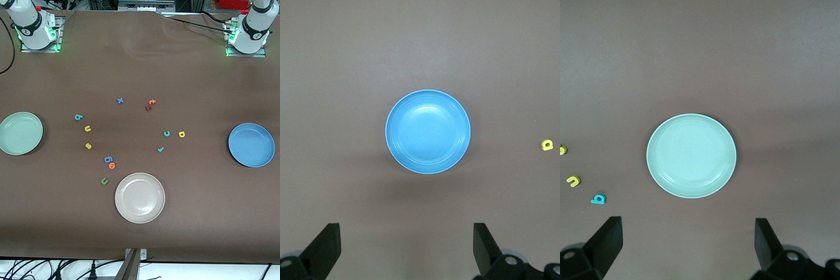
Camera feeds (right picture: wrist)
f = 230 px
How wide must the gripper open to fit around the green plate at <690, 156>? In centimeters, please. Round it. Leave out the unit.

20

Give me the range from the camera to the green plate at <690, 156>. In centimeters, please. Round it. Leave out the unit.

52

